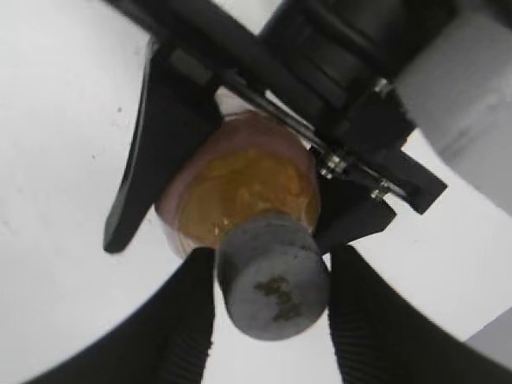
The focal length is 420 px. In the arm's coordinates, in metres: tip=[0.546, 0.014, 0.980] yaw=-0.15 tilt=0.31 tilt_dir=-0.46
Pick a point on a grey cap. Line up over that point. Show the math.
Grey cap: pixel (274, 281)
Where the gripper would land: (274, 280)
Offset right in the picture ≈ -0.005 m
Offset up in the picture ≈ 0.013 m
Picture right, in the arm's axes = (cos(yaw), sin(yaw)) = (cos(-0.15), sin(-0.15)) = (0.989, -0.149)
Picture up, in the arm's axes = (-sin(yaw), cos(yaw)) = (0.149, 0.989)
Move = offset right × picture right + offset up × picture up = -0.005 × (0.989, -0.149) + 0.013 × (0.149, 0.989) = (-0.003, 0.014) m
New position = tip + move = (0.546, 0.014) + (-0.003, 0.014) = (0.543, 0.028) m
Length of the move = √((-0.003)² + 0.014²) = 0.014 m
Lined up to begin with (within 0.02 m)? 0.014 < 0.02, so yes
